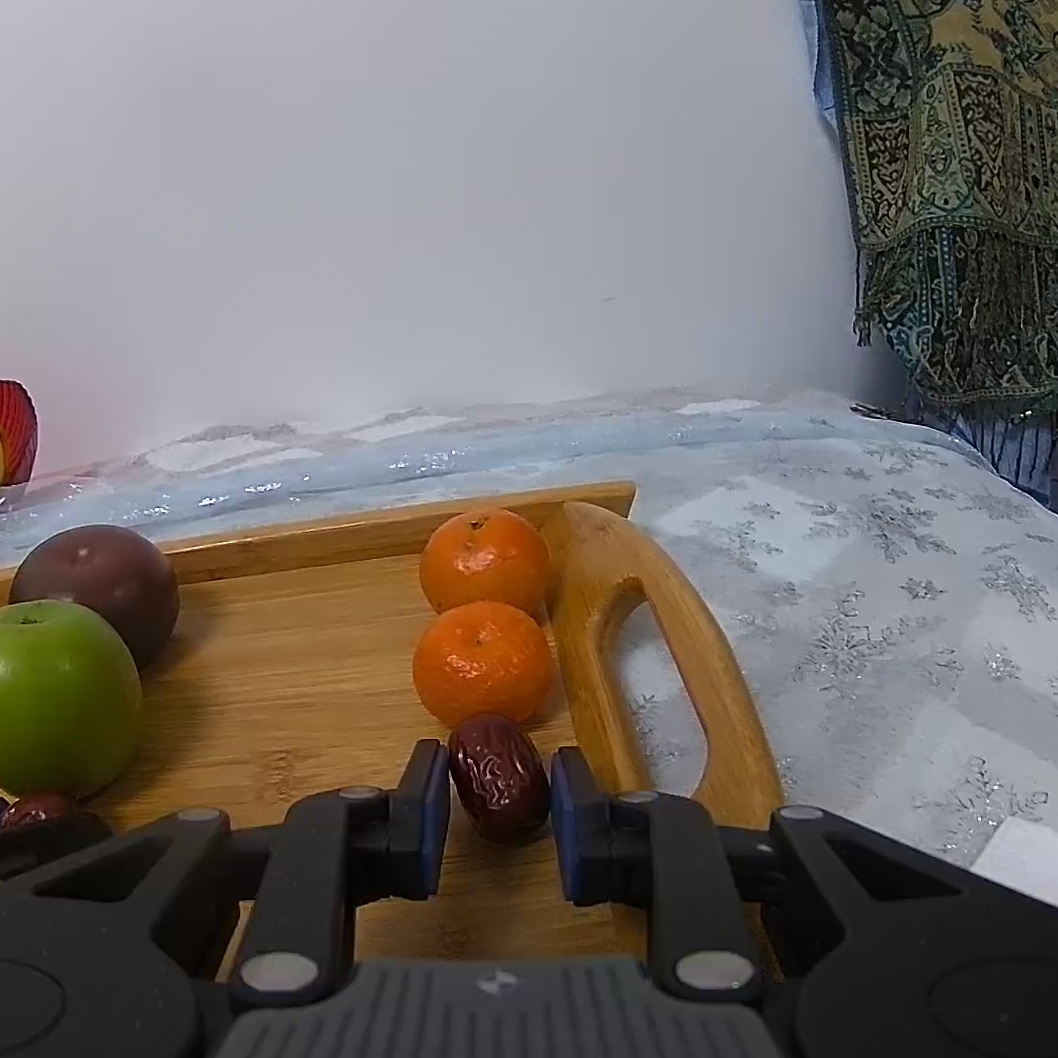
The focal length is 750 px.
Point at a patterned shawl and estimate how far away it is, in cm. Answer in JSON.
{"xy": [1050, 155], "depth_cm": 43.2}
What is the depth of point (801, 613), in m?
0.251
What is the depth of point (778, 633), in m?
0.241
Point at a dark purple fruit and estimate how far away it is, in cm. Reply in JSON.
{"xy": [500, 778], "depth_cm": 14.5}
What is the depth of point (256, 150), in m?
0.528
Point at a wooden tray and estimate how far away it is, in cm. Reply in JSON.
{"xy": [278, 692], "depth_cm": 22.5}
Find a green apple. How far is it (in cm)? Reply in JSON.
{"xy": [45, 692], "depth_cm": 16.3}
